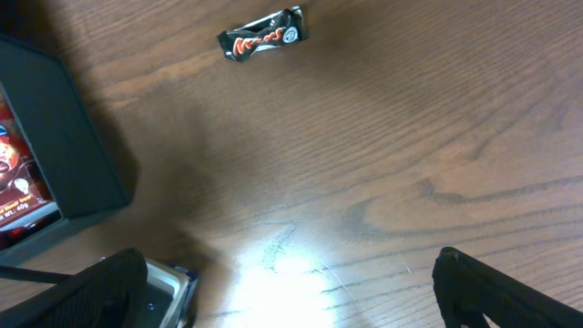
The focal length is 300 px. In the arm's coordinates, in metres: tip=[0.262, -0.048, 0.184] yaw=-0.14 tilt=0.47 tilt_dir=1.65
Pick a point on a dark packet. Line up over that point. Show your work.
Dark packet: pixel (278, 30)
Going straight down, the gripper lands at: (312, 204)
Offset right in the picture ≈ -0.030 m
Offset up in the picture ≈ 0.159 m
Picture right, in the arm's axes = (cos(yaw), sin(yaw)) = (cos(-0.14), sin(-0.14)) = (0.990, -0.140)
Picture up, in the arm's axes = (-sin(yaw), cos(yaw)) = (0.140, 0.990)
Move = offset right × picture right + offset up × picture up = -0.030 × (0.990, -0.140) + 0.159 × (0.140, 0.990) = (-0.007, 0.162) m
Target = tip + move = (0.262, -0.048) + (-0.007, 0.162) = (0.255, 0.114) m
Distance to move = √((-0.007)² + 0.162²) = 0.162 m
Already lined up (within 0.02 m)? 0.162 ≥ 0.02, so no
